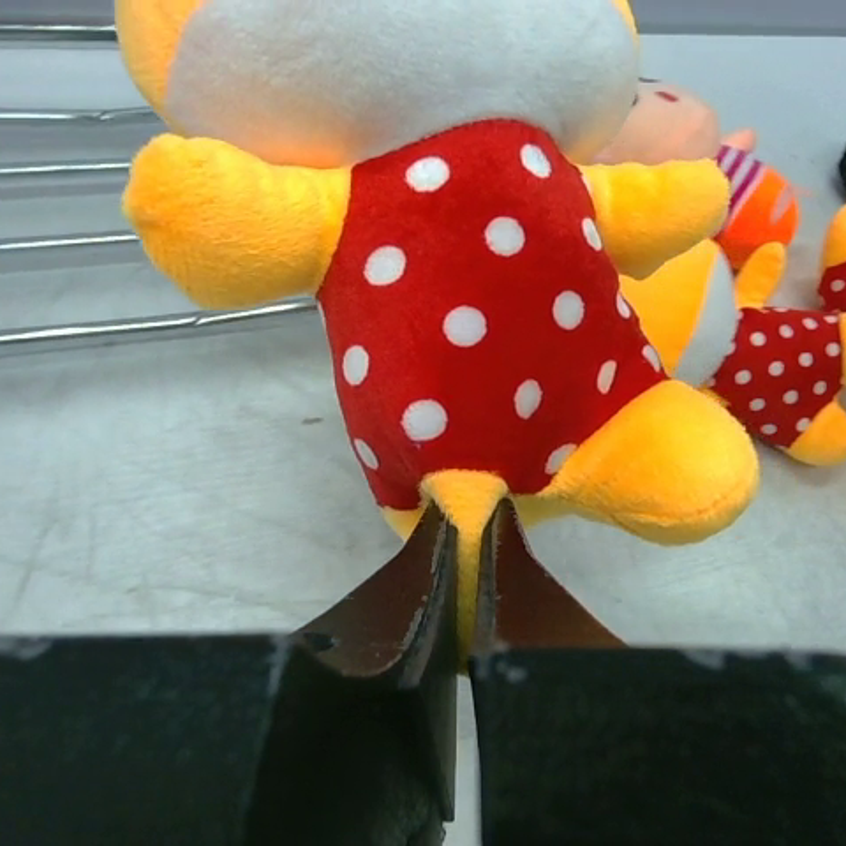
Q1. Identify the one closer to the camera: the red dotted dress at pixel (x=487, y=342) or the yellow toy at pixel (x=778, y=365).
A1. The red dotted dress

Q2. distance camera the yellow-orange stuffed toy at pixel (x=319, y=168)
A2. 13.9 cm

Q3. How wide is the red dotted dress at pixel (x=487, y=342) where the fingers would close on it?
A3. 6.2 cm

